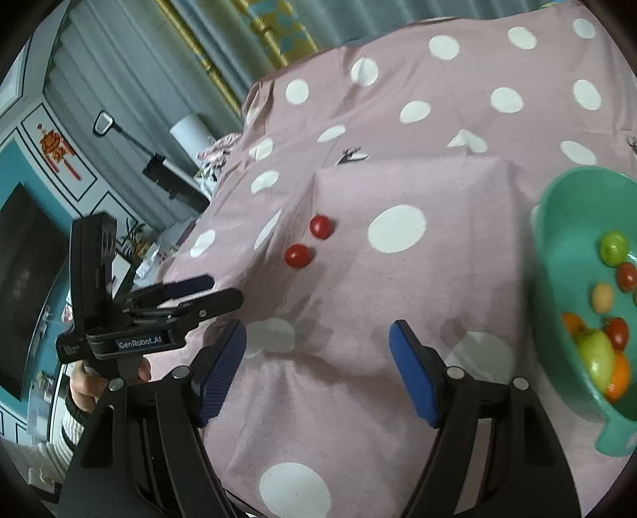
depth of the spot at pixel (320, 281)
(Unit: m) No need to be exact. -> Its depth is about 0.27 m.
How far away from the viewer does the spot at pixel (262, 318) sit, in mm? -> That's 272 mm.
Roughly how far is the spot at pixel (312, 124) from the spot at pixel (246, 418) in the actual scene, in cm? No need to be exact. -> Just about 62 cm.
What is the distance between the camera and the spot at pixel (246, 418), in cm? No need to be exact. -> The spot at pixel (246, 418) sits about 18 cm away.
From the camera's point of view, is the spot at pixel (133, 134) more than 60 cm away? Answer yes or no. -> yes
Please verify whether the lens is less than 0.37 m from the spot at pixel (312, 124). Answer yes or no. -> no
